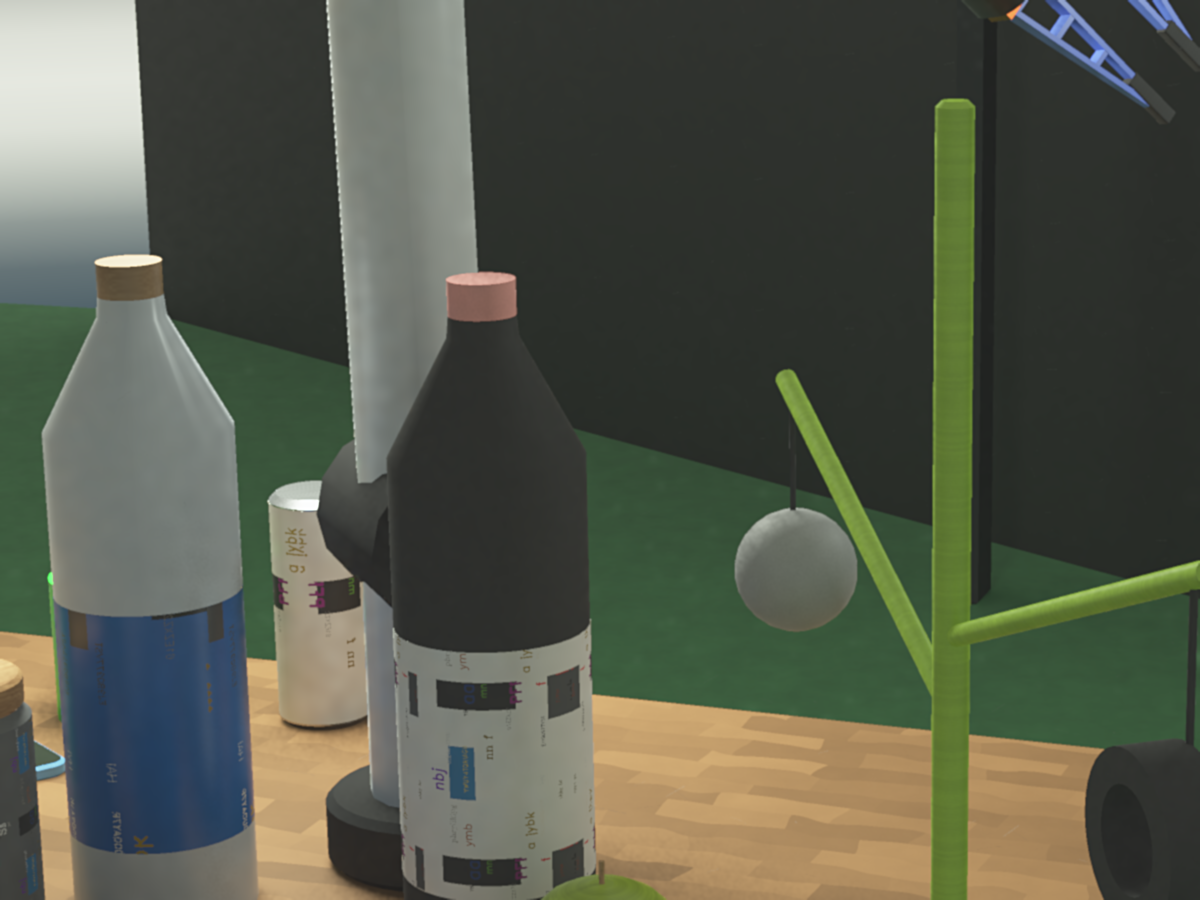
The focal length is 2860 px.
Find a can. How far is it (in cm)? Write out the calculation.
Pixel: (314, 619)
Opposite edges: (312, 481), (324, 730)
Size in the image = √((324 - 312)² + (730 - 481)²) = 249 px
Physical size ≈ 14.0 cm
Depth = focal length × physical size / size in the image = 2860 × 14.0 / 249 = 160.8 cm
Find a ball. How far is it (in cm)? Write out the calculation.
Pixel: (796, 569)
Opposite edges: (796, 508), (796, 630)
Size in the image = 630 - 508 = 122 px
Physical size ≈ 4.7 cm
Depth = focal length × physical size / size in the image = 2860 × 4.7 / 122 = 110.2 cm
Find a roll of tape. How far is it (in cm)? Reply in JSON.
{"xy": [1145, 821], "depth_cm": 82.3}
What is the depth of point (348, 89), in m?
1.31
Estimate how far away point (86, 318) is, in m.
6.50
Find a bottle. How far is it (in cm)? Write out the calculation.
Pixel: (149, 610)
Opposite edges: (52, 585), (241, 574)
Size in the image = √((241 - 52)² + (585 - 574)²) = 189 px
Physical size ≈ 8.6 cm
Depth = focal length × physical size / size in the image = 2860 × 8.6 / 189 = 130.1 cm
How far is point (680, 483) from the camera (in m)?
4.90
